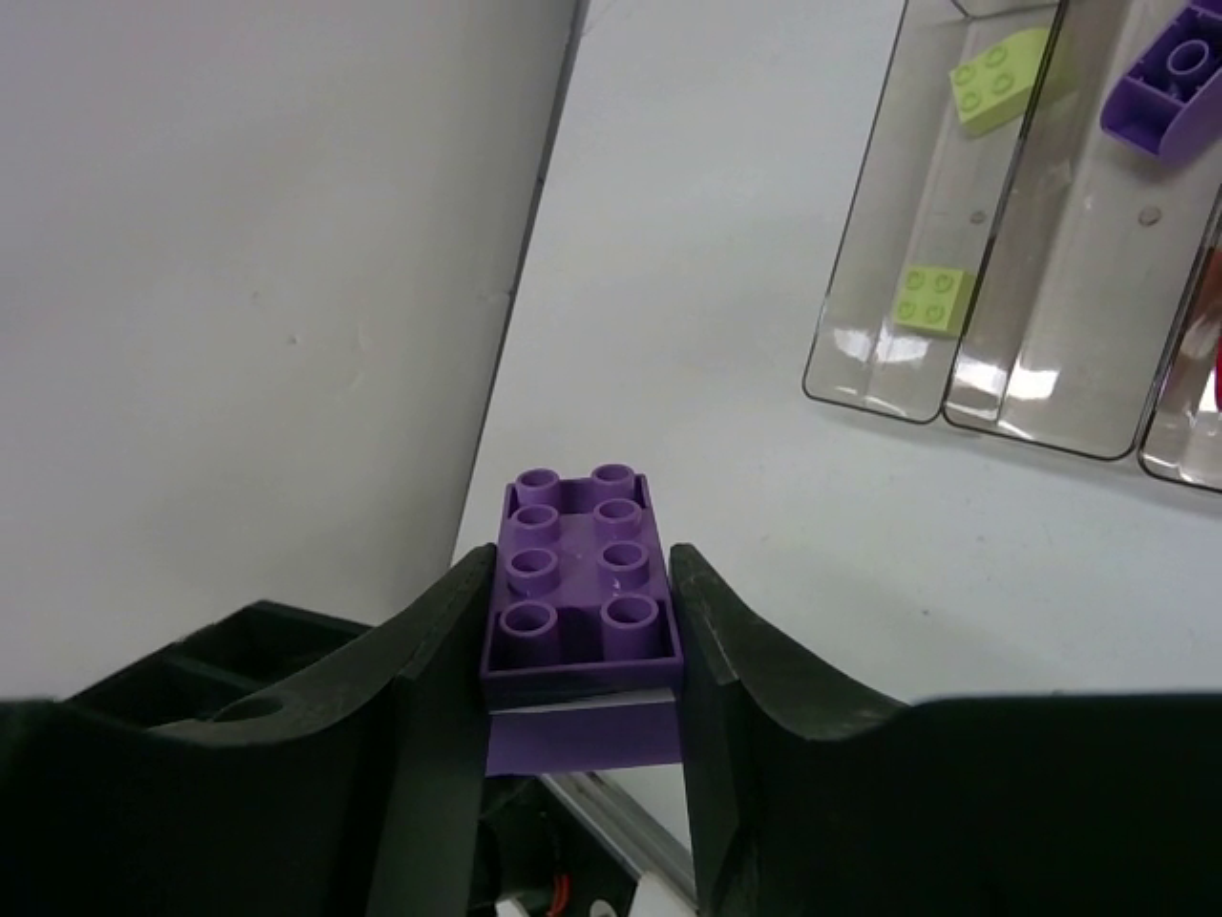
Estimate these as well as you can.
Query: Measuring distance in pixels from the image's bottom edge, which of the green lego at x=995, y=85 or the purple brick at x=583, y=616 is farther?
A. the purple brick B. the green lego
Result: B
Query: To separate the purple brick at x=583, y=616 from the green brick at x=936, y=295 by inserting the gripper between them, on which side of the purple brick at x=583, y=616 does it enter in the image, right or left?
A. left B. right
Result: B
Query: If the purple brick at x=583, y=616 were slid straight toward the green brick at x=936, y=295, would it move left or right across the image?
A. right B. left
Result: A
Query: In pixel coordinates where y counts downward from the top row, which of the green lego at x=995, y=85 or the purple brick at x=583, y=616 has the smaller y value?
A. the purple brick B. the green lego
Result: B
